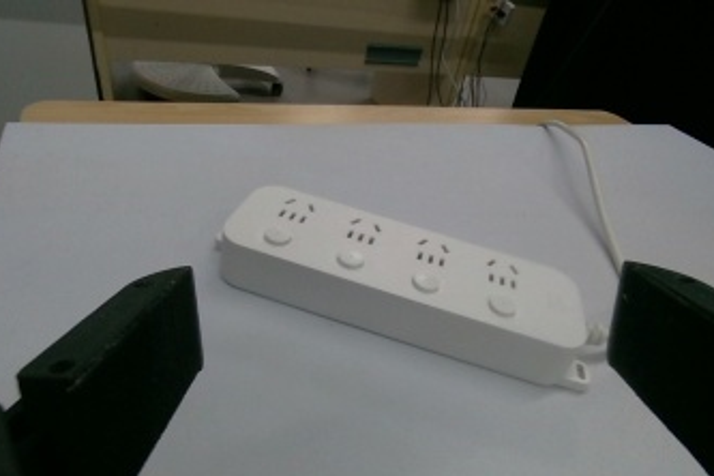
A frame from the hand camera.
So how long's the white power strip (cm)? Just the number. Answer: 19.9
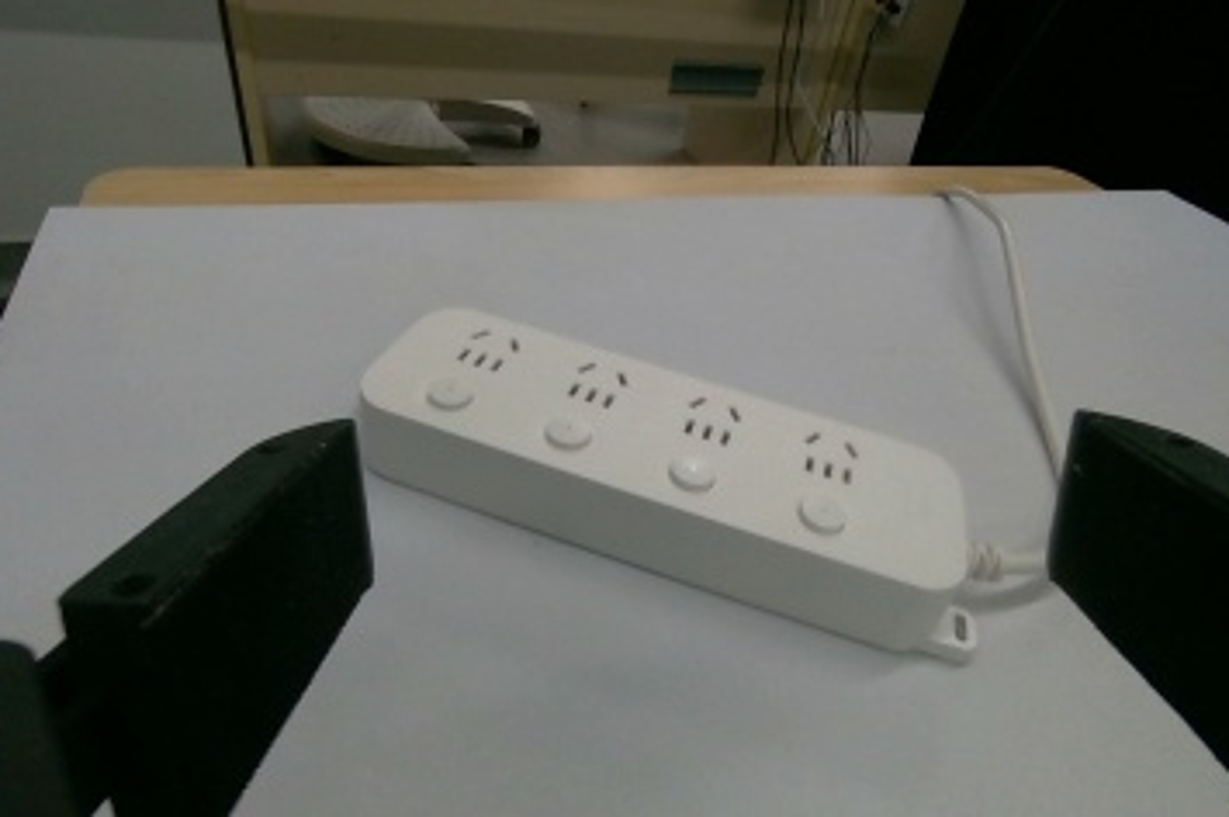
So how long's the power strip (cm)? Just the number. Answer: 20.0
